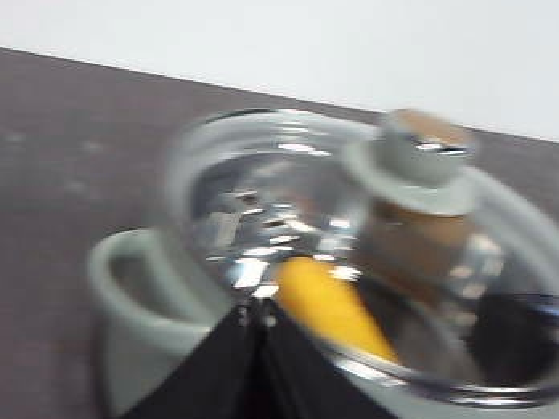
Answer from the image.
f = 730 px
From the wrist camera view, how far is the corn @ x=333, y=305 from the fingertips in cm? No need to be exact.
Roughly 27 centimeters.
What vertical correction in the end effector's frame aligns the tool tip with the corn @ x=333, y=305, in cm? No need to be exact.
Down by 13 centimeters.
